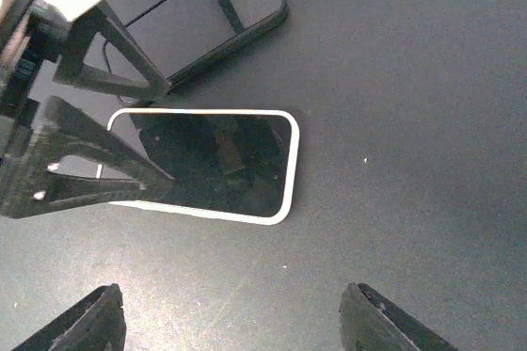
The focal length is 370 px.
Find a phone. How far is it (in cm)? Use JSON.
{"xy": [231, 158], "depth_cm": 25.7}
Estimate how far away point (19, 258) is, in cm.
31.4
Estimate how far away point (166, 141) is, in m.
0.281
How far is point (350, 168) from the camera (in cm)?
23.0
